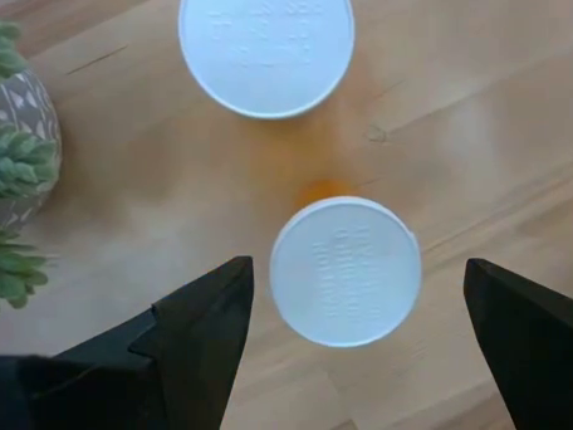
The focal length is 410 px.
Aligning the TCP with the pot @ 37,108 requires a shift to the left.
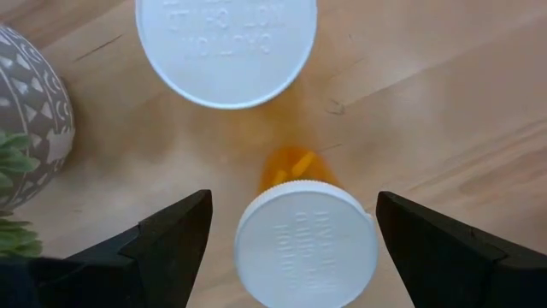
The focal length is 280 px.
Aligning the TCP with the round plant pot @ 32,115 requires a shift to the left.
